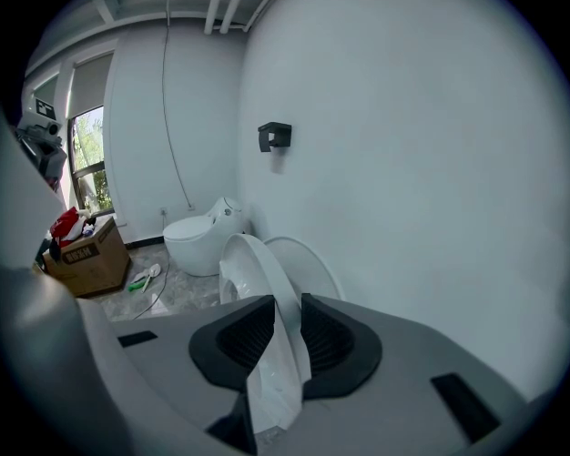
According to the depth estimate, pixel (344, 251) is 437 millimetres from the camera.
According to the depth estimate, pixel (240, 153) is 1237 millimetres from the camera.
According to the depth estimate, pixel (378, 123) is 256 millimetres from the camera.
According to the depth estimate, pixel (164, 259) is 1151 millimetres from the camera.
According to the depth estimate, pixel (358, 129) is 308 millimetres from the camera.
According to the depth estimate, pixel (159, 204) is 1239 millimetres from the camera.
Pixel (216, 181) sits 1441 millimetres from the camera.
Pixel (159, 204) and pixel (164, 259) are 629 millimetres apart.
